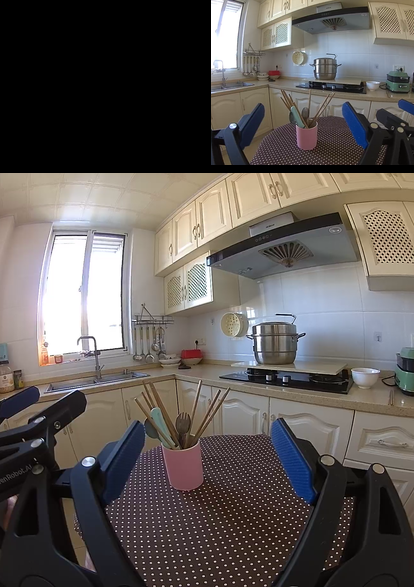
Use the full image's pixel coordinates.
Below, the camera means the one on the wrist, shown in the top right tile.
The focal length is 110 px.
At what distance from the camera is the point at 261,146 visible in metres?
0.34

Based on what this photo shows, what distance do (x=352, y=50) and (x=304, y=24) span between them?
721mm

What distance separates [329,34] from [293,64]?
0.81 meters

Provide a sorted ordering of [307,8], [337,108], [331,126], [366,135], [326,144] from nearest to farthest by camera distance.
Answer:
[366,135] → [326,144] → [331,126] → [337,108] → [307,8]

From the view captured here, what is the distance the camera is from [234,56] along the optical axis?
4.605 ft

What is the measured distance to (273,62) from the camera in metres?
2.05

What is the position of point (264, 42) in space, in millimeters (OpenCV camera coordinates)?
(-881, -730, 1695)

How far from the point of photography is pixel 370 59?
1.22 m

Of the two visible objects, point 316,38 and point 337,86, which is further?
point 316,38

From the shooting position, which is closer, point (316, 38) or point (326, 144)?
point (326, 144)

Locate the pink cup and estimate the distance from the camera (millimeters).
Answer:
(307, 136), 351 millimeters

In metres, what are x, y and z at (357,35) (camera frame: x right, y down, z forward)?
(0.630, -0.622, 1.243)

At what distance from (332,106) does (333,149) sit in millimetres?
599

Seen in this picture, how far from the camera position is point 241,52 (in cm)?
143.4

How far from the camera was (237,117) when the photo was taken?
93.1cm

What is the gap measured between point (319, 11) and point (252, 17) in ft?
4.25

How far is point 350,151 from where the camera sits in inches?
13.13

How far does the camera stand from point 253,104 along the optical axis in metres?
1.14
